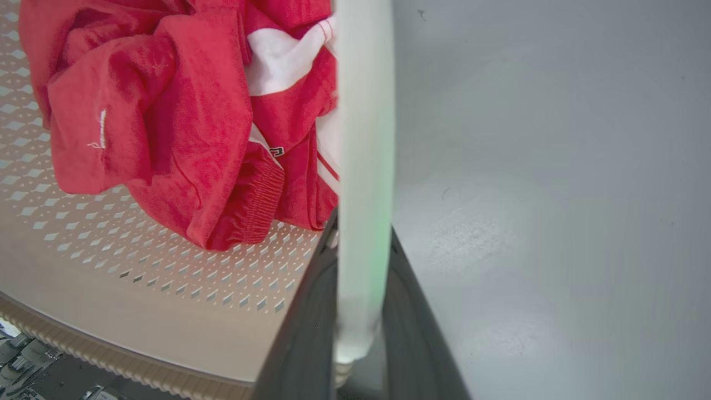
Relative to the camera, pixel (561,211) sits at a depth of 22.2cm.
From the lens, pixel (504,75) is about 19.4cm away.
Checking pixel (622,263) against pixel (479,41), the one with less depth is pixel (479,41).
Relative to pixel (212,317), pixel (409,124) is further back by 4.7cm.
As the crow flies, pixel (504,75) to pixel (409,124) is 7.4cm.
